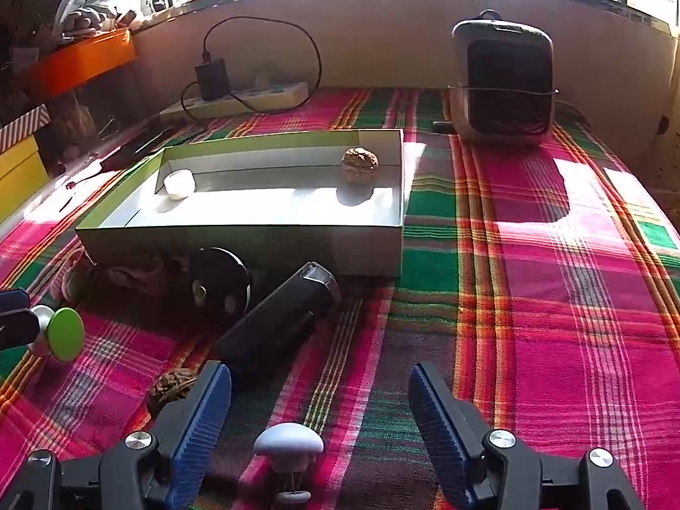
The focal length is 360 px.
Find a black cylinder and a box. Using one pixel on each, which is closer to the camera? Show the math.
Black cylinder: at (274, 322), depth ≈ 15.9 cm
Box: at (394, 249), depth ≈ 19.2 cm
Compare the depths: 15.9 < 19.2
Answer: black cylinder
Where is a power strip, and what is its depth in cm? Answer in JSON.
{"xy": [253, 97], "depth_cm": 49.3}
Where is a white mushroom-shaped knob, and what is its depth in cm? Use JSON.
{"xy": [288, 450], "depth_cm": 11.7}
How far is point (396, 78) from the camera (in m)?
0.528
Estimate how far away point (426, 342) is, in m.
0.167
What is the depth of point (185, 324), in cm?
19.9
